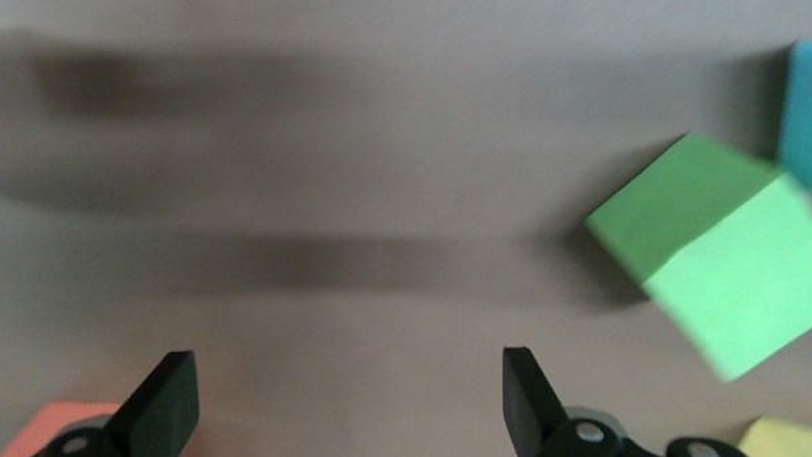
For the light blue block at (793, 153) versus the green block at (710, 227) in the camera frame, the vertical direction is up.
Sideways direction for the green block at (710, 227) to reach alignment with the gripper, in image terms: left.
With the camera unmoved, the horizontal direction the light blue block at (793, 153) must move in to be centred is left.
